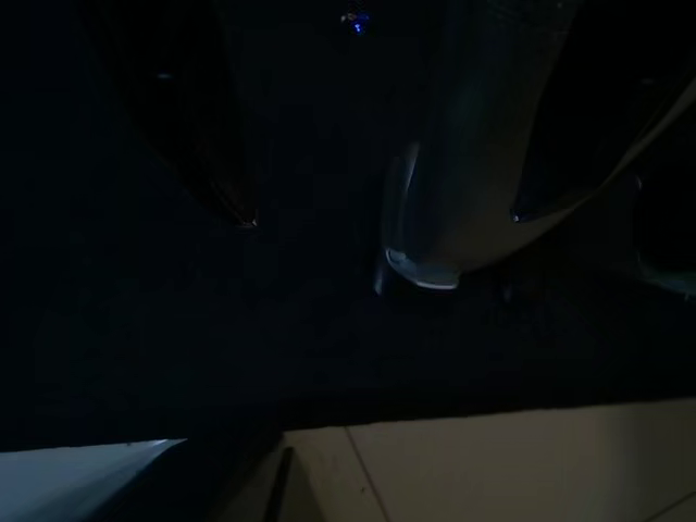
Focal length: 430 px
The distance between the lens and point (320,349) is 60.5 centimeters.
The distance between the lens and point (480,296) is 62.8 centimeters.
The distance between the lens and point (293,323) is 60.4 centimeters.
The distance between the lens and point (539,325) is 63.5 centimeters.
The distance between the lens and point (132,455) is 57.6 centimeters.
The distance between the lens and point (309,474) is 59.6 centimeters.
